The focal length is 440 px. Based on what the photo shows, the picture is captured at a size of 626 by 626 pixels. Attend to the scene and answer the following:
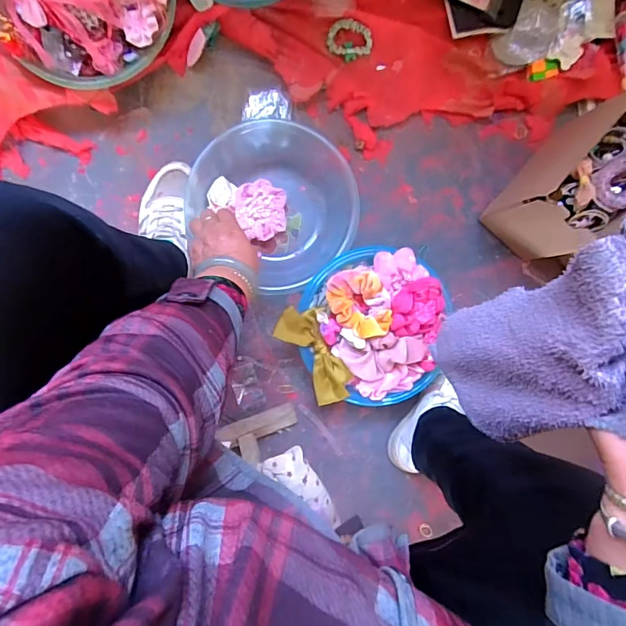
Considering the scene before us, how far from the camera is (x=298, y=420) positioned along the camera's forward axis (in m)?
0.710

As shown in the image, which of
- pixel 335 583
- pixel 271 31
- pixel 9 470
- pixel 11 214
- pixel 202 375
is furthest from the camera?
pixel 271 31

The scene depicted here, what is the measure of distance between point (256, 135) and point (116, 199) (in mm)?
242

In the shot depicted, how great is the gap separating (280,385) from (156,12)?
0.545 m

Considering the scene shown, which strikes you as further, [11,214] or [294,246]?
[294,246]

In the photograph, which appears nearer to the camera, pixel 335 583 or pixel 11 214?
pixel 335 583

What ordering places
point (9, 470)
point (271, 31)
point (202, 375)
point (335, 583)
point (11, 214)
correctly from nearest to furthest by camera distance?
1. point (9, 470)
2. point (335, 583)
3. point (11, 214)
4. point (202, 375)
5. point (271, 31)

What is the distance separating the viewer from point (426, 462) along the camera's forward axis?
23.33 inches

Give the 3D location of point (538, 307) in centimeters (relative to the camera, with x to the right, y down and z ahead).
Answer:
(14.5, -0.3, 28.2)

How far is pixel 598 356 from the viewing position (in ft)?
0.734

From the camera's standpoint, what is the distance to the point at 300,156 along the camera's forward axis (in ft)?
2.197

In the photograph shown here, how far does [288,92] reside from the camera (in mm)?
661

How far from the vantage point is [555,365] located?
0.250m

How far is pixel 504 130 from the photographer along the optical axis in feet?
2.318

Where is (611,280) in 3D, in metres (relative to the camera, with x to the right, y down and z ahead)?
(0.148, -0.016, 0.217)

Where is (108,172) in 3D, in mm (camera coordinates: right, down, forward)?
(-314, -215, 671)

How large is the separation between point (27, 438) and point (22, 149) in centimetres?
64.0

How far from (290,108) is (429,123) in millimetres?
223

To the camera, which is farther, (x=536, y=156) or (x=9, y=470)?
(x=536, y=156)

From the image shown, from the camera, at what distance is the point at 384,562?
12.01 inches

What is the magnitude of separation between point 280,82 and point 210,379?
0.521 metres

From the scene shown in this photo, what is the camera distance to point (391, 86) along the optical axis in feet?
2.240

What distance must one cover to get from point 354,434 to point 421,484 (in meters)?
0.143
